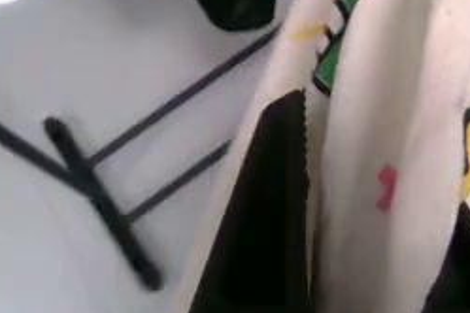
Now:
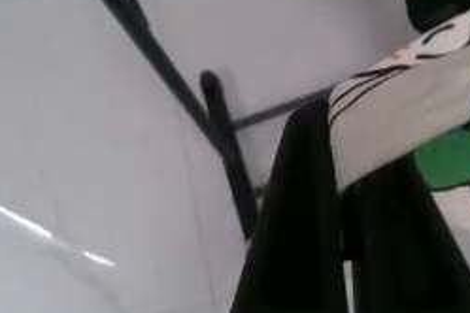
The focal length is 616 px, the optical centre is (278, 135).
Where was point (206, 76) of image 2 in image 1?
[50, 123]
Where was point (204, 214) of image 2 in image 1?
[85, 256]
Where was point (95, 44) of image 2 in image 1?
out of view
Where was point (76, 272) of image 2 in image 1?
out of view
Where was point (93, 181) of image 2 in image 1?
out of view
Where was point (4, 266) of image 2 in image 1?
out of view
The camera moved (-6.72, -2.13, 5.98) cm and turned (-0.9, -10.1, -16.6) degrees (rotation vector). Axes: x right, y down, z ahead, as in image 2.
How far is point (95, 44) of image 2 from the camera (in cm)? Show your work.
In image 1: out of view, so can't triangulate
Depth by eye: about 129.9 cm
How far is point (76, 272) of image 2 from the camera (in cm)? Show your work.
In image 1: out of view, so can't triangulate
Depth by eye: about 111.1 cm
